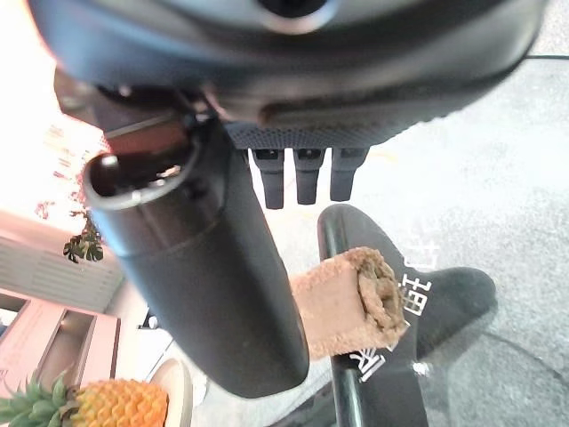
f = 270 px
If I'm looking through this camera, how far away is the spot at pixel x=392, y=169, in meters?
0.778m
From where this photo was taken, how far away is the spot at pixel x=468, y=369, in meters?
0.428m
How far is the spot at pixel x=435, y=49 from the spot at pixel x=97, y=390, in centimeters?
49.0cm
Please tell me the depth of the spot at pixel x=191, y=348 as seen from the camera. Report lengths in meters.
0.076m
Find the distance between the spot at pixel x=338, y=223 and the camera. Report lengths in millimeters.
332mm
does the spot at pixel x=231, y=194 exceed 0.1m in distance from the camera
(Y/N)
N
